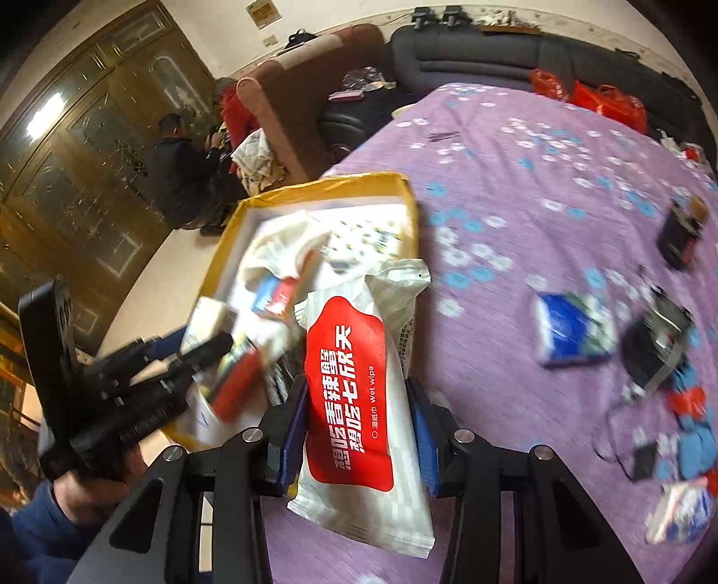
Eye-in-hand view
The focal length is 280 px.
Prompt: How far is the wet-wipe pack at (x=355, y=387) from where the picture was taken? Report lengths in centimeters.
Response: Roughly 10.0 cm.

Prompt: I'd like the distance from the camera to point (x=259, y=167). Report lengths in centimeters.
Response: Roughly 131.1 cm.

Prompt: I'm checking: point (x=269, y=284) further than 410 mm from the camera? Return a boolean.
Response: False

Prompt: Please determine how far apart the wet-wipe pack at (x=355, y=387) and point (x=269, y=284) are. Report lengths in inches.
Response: Roughly 8.1 in.

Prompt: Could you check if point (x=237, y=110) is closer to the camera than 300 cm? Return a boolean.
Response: True

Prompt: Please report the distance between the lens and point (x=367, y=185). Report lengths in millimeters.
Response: Roughly 300 mm.

